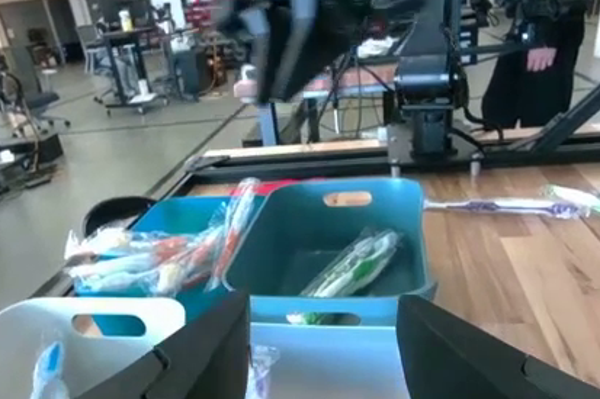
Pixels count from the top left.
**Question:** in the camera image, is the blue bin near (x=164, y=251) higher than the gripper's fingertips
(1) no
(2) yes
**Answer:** 2

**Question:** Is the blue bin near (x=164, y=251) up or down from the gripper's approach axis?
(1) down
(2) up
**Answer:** 1

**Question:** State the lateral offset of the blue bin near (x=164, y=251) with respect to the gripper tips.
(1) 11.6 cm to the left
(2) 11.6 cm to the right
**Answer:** 1

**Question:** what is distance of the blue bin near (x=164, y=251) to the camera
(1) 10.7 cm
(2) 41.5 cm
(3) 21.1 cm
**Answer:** 2

